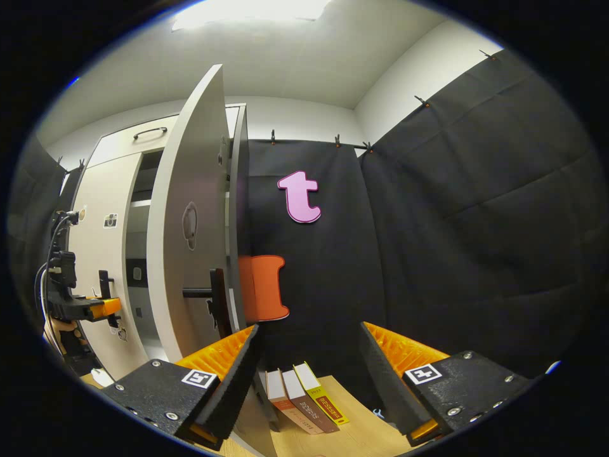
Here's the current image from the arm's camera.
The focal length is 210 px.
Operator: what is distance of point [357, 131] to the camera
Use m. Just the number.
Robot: 2.087
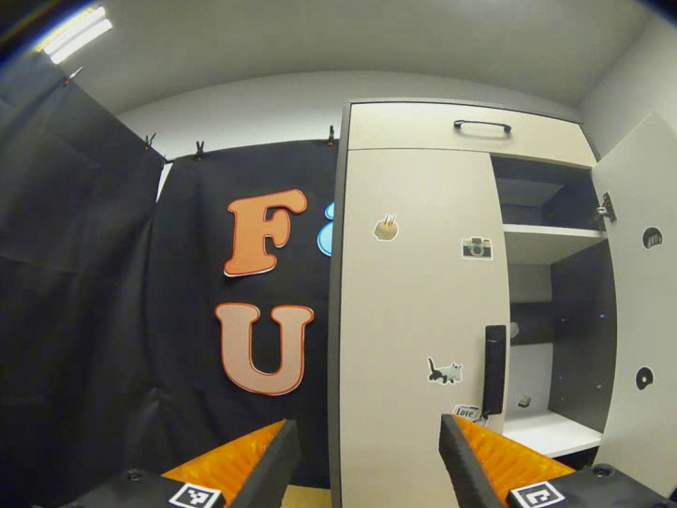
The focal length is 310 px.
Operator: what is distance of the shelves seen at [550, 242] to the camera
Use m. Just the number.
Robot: 0.487
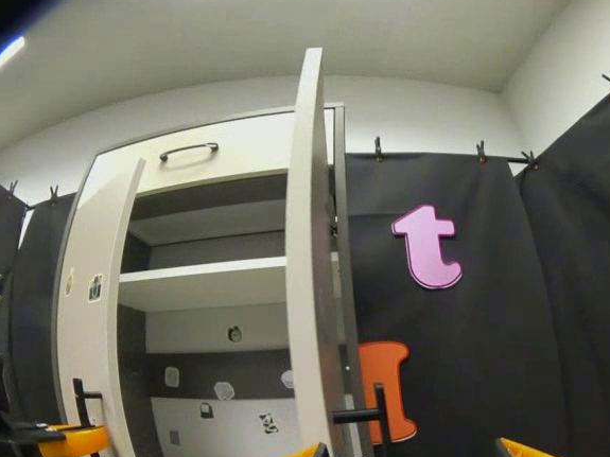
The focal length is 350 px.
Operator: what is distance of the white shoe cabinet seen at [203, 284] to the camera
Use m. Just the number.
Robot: 0.552
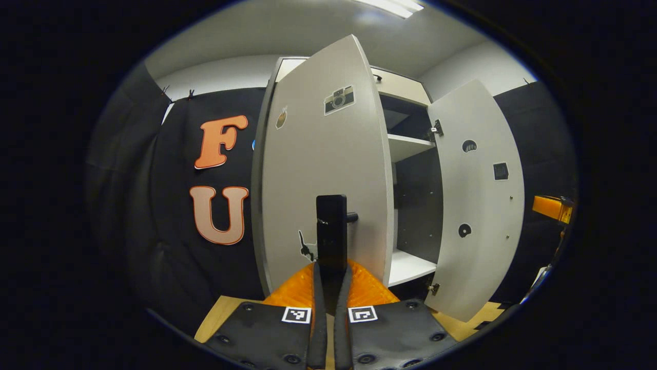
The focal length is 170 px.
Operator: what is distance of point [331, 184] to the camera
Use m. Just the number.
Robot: 0.170
